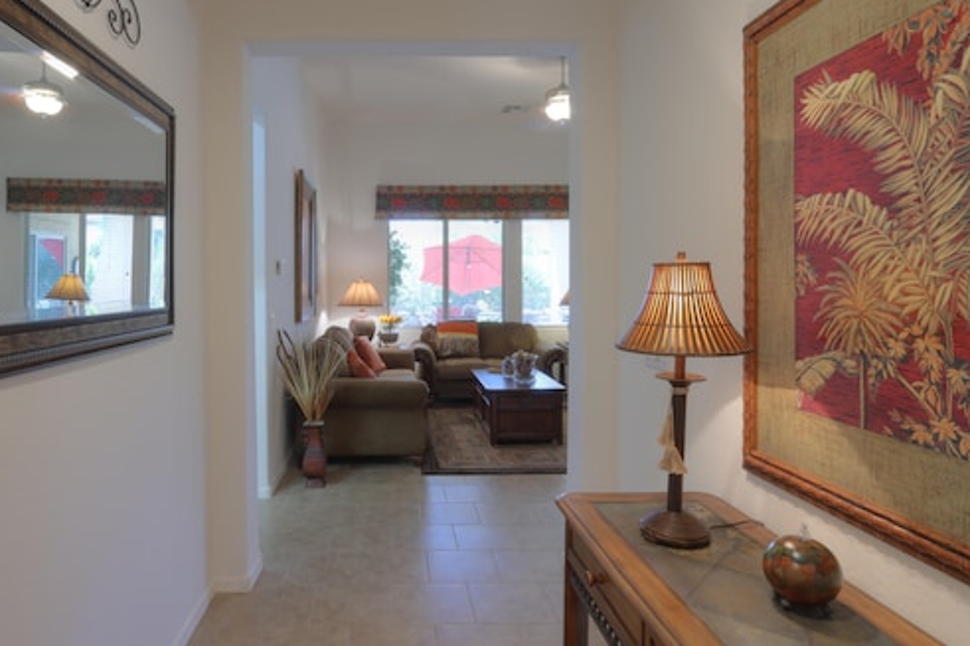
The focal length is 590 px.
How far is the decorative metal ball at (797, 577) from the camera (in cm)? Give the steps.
Opposite edges: (762, 572), (841, 572)
Physical size: about 14.3 cm
Size in the image = 841 - 762 = 79 px
Depth = focal length * physical size / size in the image = 590 * 14.3 / 79 = 106.8 cm
